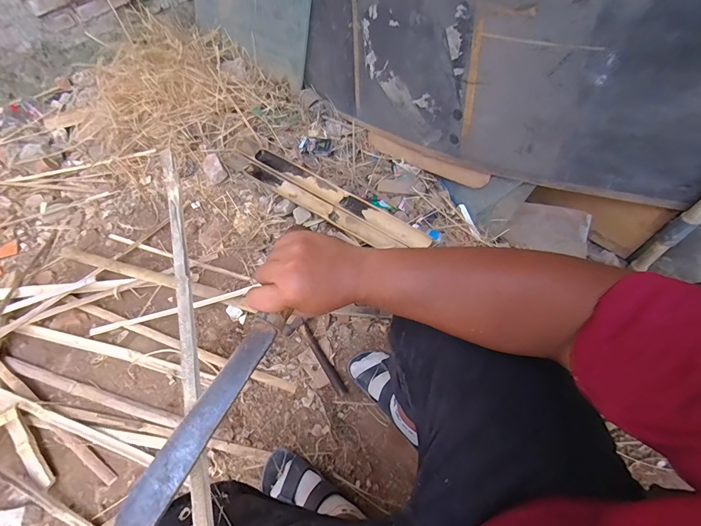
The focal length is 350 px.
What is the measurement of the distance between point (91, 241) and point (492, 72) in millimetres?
1211

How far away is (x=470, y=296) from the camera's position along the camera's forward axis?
12.66 inches

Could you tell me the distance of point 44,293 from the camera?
97.2 centimetres

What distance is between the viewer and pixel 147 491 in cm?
28.8

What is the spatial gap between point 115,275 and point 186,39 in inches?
41.40

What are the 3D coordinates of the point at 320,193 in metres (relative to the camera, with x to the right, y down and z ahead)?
(-0.092, -0.210, 1.049)

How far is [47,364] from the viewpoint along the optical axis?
88.6 cm

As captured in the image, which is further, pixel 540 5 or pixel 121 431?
pixel 121 431

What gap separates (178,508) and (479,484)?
292mm

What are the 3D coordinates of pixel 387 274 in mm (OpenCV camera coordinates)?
(37, 12, 350)

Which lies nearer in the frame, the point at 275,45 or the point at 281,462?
the point at 281,462

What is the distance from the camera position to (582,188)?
782 millimetres

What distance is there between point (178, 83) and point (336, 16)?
639mm

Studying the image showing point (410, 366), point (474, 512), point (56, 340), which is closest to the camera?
point (474, 512)

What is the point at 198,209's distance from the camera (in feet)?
3.73

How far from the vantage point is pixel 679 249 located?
791 mm

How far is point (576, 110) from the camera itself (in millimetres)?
678

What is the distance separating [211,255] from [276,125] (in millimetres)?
549

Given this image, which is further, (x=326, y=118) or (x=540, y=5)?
(x=326, y=118)

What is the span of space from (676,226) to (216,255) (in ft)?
3.68

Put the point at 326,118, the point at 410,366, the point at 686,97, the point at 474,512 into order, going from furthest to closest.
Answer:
the point at 326,118 → the point at 686,97 → the point at 410,366 → the point at 474,512

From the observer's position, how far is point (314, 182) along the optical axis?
3.503ft

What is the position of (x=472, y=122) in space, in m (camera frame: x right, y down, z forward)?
(0.290, -0.334, 0.821)
